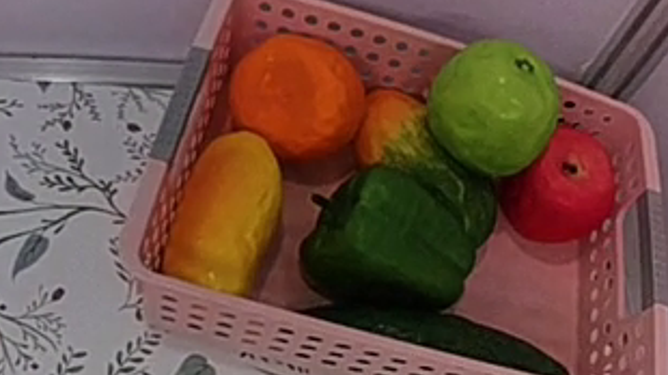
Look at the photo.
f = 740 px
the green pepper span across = 93 mm
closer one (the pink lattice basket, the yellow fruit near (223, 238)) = The yellow fruit
